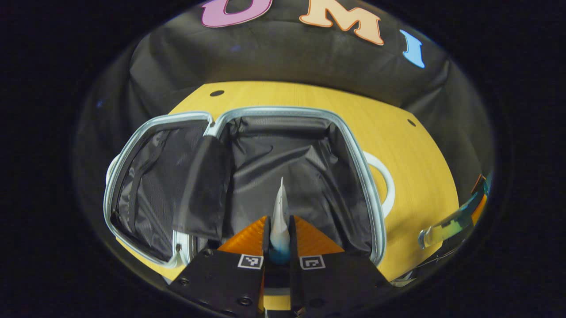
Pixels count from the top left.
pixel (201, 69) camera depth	38.8 centimeters
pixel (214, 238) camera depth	12.9 centimeters
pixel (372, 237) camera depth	12.4 centimeters
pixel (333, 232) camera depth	17.4 centimeters
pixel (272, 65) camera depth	40.6 centimeters
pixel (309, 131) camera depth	25.8 centimeters
